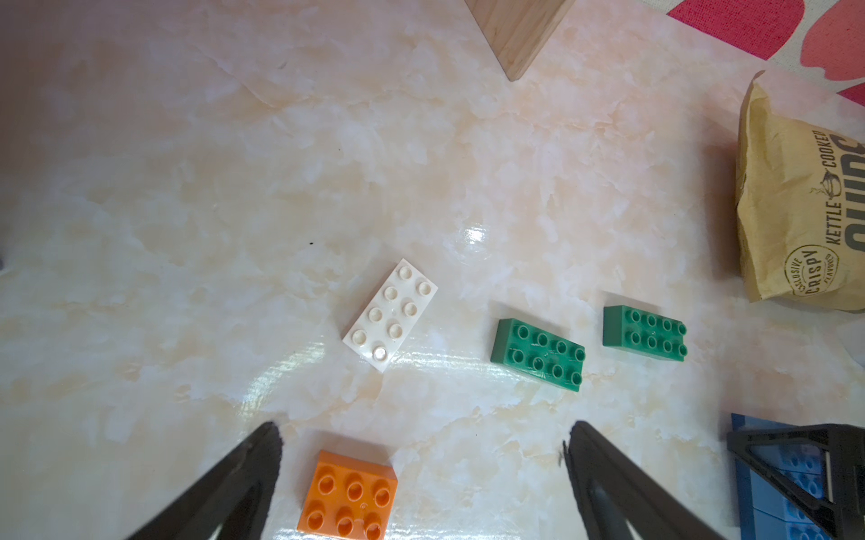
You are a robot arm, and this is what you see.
If the photo were cut vertically halfway between the dark green two-by-four brick near x=530, y=349 and the orange brick near x=352, y=490, would the dark green two-by-four brick near x=530, y=349 be on the left or right piece?
right
In the picture, if the white two-by-four brick near x=380, y=330 slid a little to the right, would the sideways gap between the white two-by-four brick near x=380, y=330 and the dark green two-by-four brick near x=530, y=349 widen?
no
If the image is read out row by row starting from the top, is the orange brick near x=352, y=490 reached after the dark green two-by-four brick near x=530, y=349?
yes
